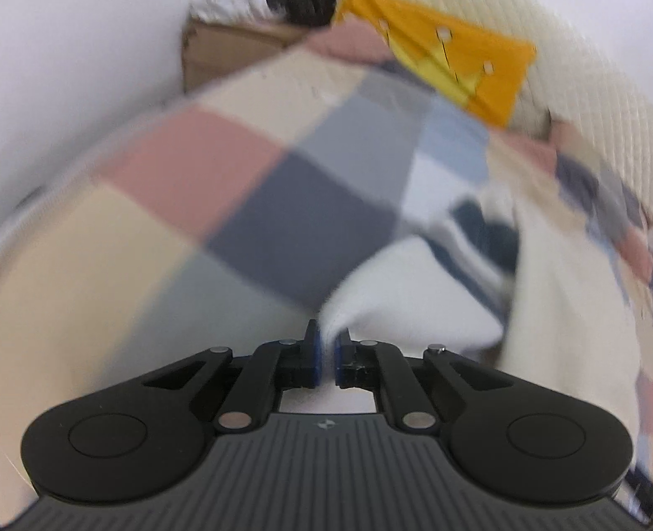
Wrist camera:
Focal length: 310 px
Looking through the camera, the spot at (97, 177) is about twenty-nine centimetres away.
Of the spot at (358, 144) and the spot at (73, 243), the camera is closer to the spot at (73, 243).
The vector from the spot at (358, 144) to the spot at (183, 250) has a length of thirty-two centimetres.
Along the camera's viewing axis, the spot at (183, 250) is twenty-six centimetres out.
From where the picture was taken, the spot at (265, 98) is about forty-seven centimetres away.
